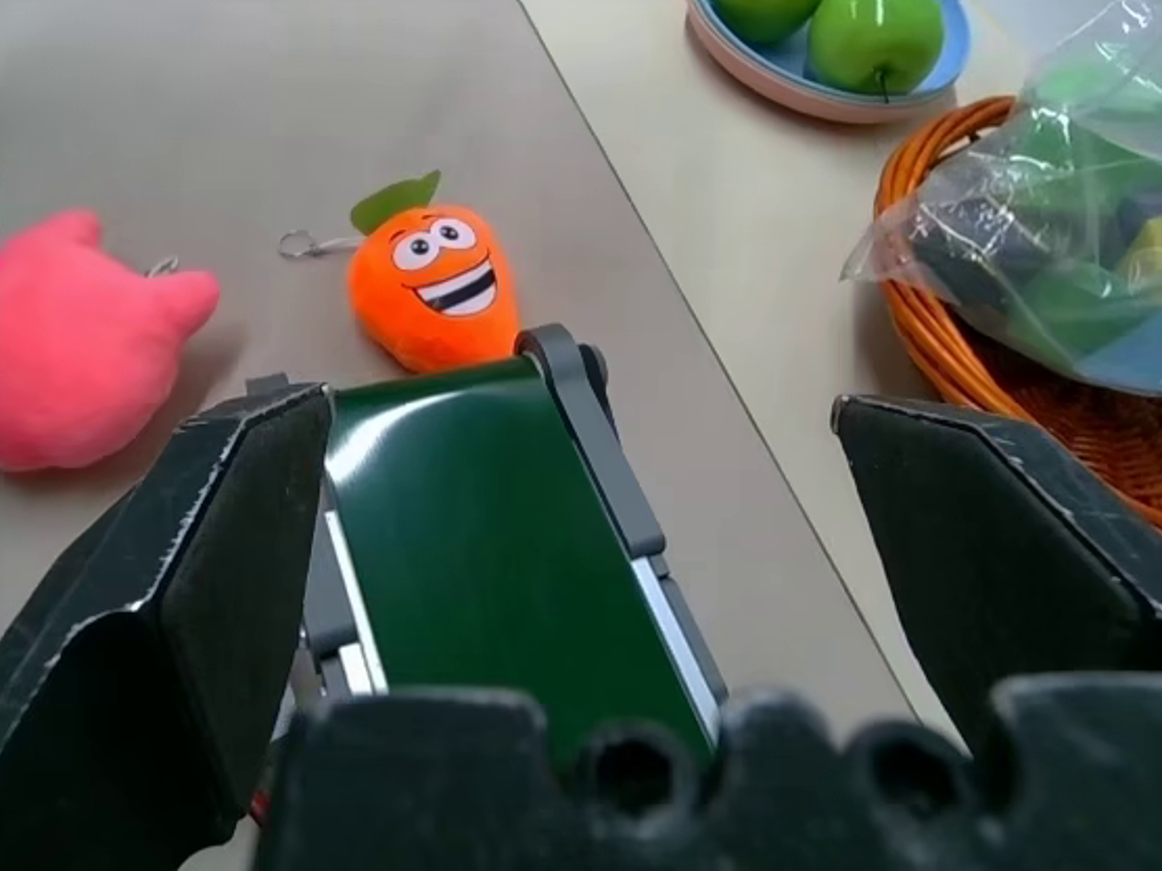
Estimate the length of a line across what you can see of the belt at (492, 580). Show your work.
True size ≈ 8.6 cm
Opposite edges: (359, 618), (626, 543)
Size in the image = √((626 - 359)² + (618 - 543)²) = 277 px
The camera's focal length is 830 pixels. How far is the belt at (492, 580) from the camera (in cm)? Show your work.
Depth = focal length × true size / size in the image = 830 × 8.6 / 277 = 25.8 cm
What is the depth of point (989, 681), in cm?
7.3
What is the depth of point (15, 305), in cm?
27.8
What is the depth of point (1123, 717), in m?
0.050
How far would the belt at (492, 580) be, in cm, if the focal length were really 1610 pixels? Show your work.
Depth = focal length × true size / size in the image = 1610 × 8.6 / 277 = 50.0 cm
